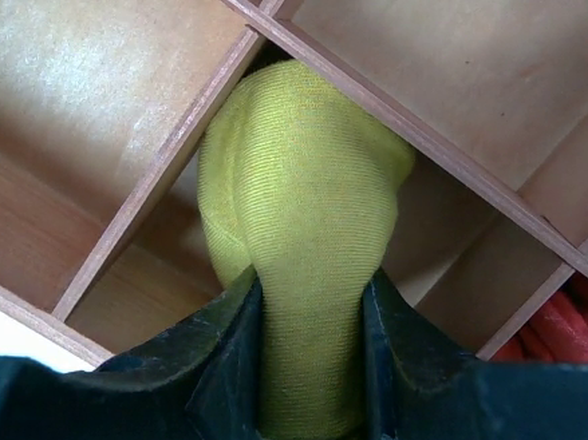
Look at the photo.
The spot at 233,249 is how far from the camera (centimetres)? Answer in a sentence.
Relative to the camera, the spot at 233,249 sits at a depth of 13.0 cm.
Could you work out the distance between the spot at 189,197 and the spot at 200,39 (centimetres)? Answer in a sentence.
Taking depth into account, the spot at 189,197 and the spot at 200,39 are 4.6 cm apart.
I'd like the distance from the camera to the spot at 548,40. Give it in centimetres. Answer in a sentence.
Relative to the camera, the spot at 548,40 sits at a depth of 13.3 cm.
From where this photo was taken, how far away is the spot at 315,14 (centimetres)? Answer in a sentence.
The distance from the camera to the spot at 315,14 is 13.7 cm.
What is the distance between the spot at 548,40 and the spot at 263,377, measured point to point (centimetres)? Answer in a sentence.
Taking depth into account, the spot at 548,40 and the spot at 263,377 are 11.2 cm apart.
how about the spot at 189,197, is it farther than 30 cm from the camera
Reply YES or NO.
NO
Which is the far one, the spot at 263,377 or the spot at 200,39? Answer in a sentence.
Of the spot at 263,377 and the spot at 200,39, the one farther from the camera is the spot at 200,39.
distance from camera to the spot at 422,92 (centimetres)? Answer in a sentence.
The camera is separated from the spot at 422,92 by 14.2 cm.
